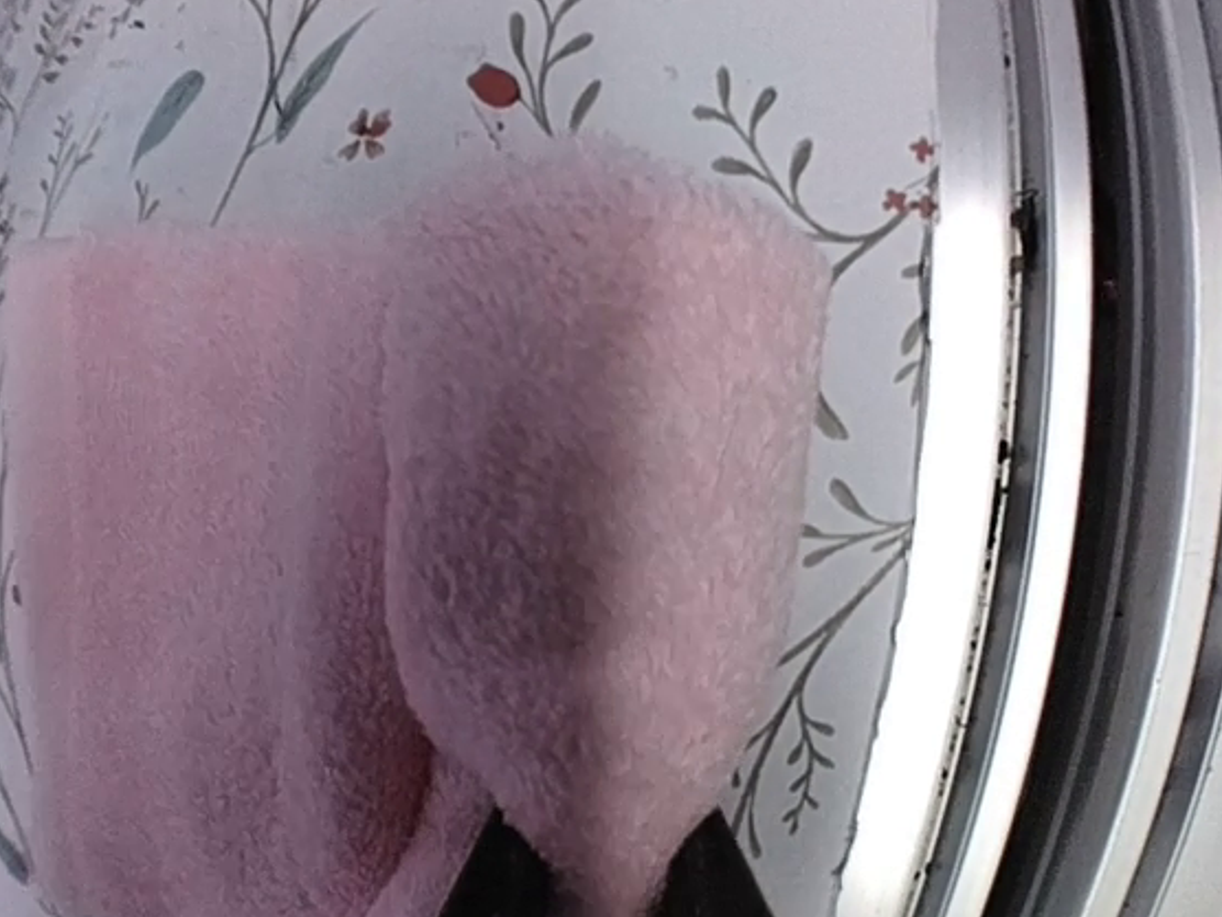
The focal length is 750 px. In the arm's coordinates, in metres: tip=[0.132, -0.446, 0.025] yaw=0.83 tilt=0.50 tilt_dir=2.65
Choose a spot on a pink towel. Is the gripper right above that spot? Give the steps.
Pink towel: pixel (343, 399)
Spot straight below the gripper: (625, 754)
Gap right in the picture ~ -0.041 m
Gap up in the picture ~ 0.058 m
Picture right, in the arm's axes = (cos(yaw), sin(yaw)) = (cos(0.83), sin(0.83)) = (0.675, 0.738)
Picture up, in the arm's axes = (-sin(yaw), cos(yaw)) = (-0.738, 0.675)
Move = gap right * picture right + gap up * picture up = -0.041 * (0.675, 0.738) + 0.058 * (-0.738, 0.675) = (-0.070, 0.009) m
Goal = tip + move = (0.132, -0.446) + (-0.070, 0.009) = (0.062, -0.437) m
Distance to move = sqrt((-0.070)**2 + 0.009**2) = 0.071 m
Lined up (within 0.02 m)? 0.071 >= 0.02, so no
